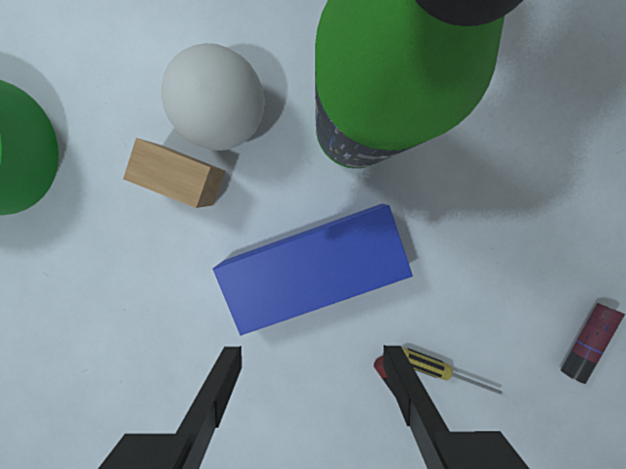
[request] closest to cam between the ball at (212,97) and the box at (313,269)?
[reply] the ball
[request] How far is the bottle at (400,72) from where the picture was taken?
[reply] approximately 9.0 cm
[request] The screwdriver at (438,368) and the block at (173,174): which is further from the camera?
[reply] the screwdriver
